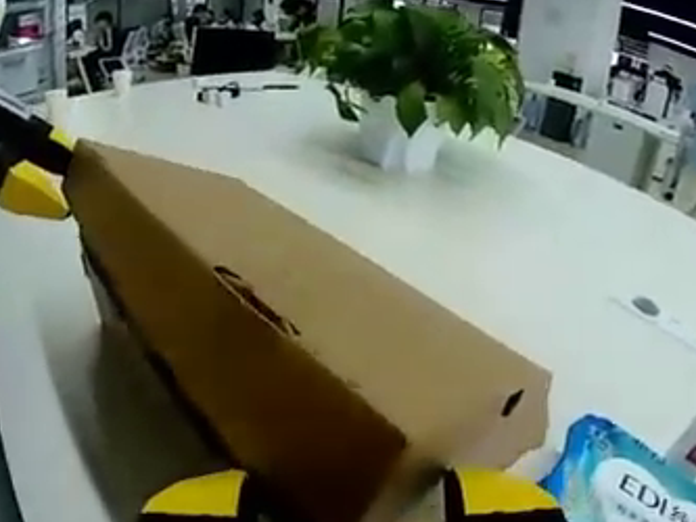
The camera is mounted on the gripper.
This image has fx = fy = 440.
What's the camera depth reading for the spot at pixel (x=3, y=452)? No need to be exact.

0.2 m.

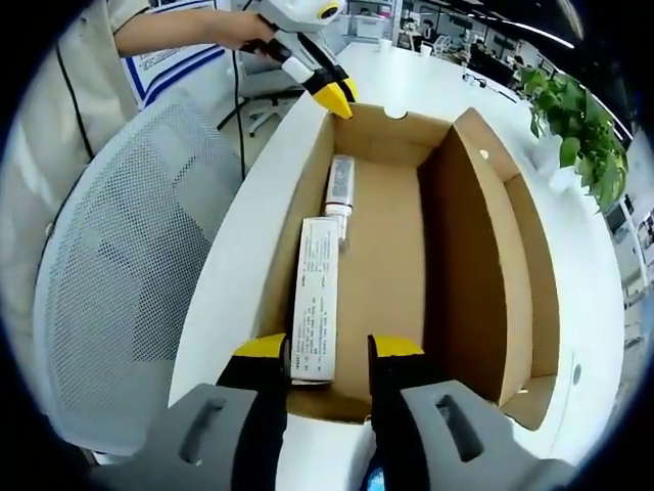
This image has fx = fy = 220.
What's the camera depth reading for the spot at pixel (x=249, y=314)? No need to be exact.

0.2 m.

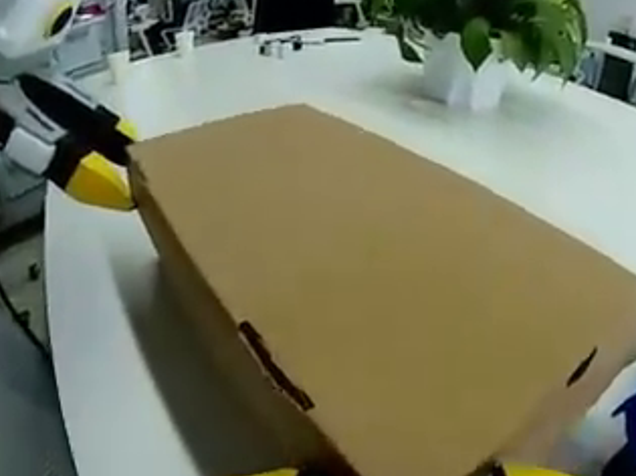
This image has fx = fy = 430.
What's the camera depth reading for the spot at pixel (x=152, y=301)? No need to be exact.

0.3 m.

